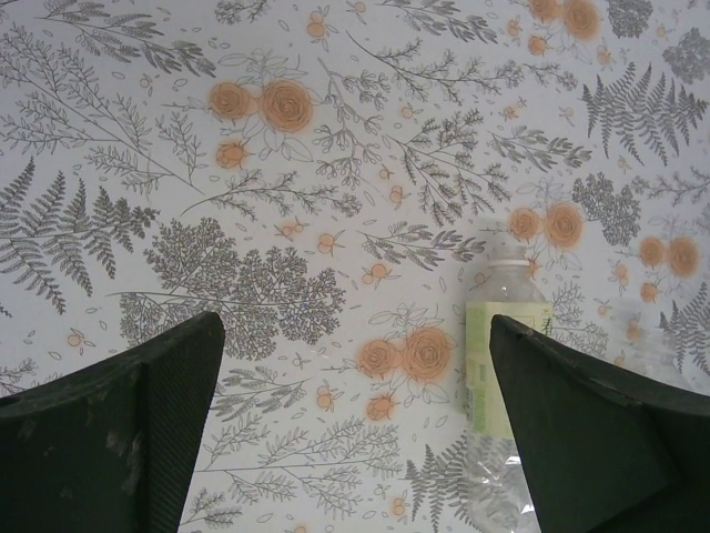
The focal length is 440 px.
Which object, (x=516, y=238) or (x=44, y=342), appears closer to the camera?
(x=44, y=342)

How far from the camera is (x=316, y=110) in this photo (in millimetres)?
331

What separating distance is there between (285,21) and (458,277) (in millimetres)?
241

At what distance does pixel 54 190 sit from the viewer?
28.3 cm

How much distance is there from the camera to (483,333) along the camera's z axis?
329mm

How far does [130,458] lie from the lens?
0.287 ft

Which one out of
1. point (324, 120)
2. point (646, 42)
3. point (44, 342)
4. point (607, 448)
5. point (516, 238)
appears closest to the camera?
point (607, 448)

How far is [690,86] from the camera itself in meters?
0.44

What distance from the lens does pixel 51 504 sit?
0.07 m

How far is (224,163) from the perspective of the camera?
1.024ft

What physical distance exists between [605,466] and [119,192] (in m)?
0.31

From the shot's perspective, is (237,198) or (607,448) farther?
(237,198)

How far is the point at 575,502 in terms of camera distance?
0.09 meters

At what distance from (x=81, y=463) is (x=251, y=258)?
24.8 cm

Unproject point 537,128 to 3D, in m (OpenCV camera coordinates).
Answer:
(0.166, -0.124, 0.385)

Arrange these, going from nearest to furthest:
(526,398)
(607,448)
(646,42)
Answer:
(607,448) → (526,398) → (646,42)

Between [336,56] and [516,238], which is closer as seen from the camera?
[336,56]

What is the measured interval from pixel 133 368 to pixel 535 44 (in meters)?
0.42

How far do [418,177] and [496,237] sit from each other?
0.283 feet

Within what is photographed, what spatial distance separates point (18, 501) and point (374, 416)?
299 mm

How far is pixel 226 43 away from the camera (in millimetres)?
314

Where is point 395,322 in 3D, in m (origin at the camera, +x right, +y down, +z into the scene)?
(0.035, 0.044, 0.345)

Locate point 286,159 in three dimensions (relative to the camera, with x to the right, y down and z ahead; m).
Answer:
(-0.048, -0.081, 0.324)
